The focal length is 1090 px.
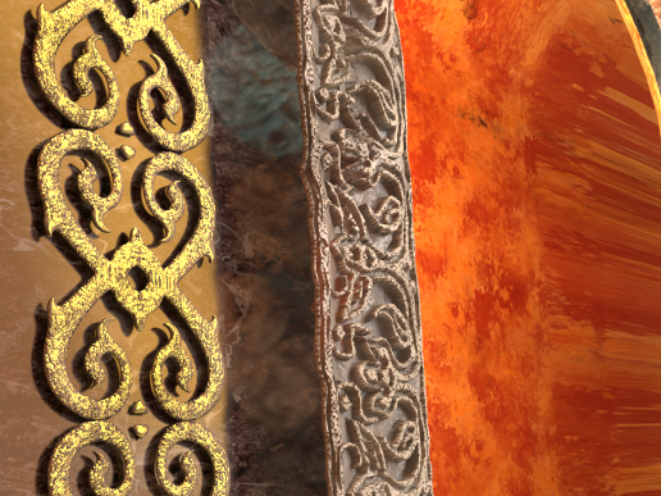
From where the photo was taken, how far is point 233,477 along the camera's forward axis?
4.71ft

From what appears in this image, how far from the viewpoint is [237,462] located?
4.74 ft

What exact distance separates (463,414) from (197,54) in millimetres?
5761

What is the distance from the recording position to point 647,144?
9.84 metres

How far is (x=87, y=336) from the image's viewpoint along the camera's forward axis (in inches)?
52.5

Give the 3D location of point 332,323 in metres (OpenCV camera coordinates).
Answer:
(0.00, 0.10, 1.49)

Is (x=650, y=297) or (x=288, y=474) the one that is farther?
(x=650, y=297)

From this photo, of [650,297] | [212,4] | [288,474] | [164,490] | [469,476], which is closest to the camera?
[164,490]

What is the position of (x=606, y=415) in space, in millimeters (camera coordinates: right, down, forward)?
(2195, 1325, 8431)

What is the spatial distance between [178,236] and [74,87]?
0.21 metres

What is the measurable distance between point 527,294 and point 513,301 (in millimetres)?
210

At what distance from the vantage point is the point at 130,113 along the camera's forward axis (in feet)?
4.77

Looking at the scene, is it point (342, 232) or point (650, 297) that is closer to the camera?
point (342, 232)

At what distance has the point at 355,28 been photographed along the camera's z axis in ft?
5.45

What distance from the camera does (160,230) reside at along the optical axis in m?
1.45

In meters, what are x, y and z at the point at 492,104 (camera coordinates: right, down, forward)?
(1.16, -1.05, 8.09)

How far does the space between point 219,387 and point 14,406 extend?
0.27m

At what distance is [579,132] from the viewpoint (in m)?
8.97

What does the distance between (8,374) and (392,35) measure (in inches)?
30.6

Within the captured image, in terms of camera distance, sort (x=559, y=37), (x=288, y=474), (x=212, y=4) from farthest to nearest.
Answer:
(x=559, y=37), (x=212, y=4), (x=288, y=474)

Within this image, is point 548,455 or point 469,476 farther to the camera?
point 548,455

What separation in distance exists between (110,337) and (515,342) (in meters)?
6.57

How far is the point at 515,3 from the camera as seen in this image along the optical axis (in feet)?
26.2
